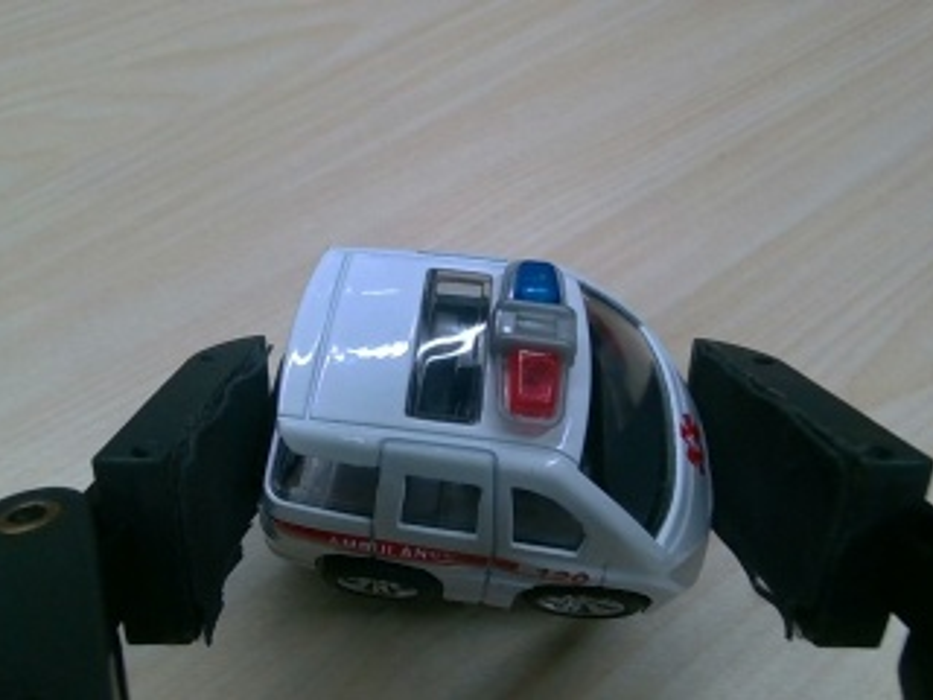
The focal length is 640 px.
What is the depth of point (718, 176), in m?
0.170
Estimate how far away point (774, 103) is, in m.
0.186
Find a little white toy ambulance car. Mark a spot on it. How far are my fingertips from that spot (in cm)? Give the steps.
Where the fingertips would meet: pixel (479, 392), depth: about 11.4 cm
Little white toy ambulance car: pixel (488, 473), depth: about 7.2 cm
Forward = object depth - fingertip depth = 7.2 - 11.4 = -4.2 cm
Right of the fingertips: about -0.2 cm
Down from the fingertips: about 0.7 cm
Distance = sqrt(forward^2 + right^2 + down^2) = sqrt((-4.2)^2 + (-0.2)^2 + 0.7^2) = 4.3 cm
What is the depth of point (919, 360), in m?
0.141
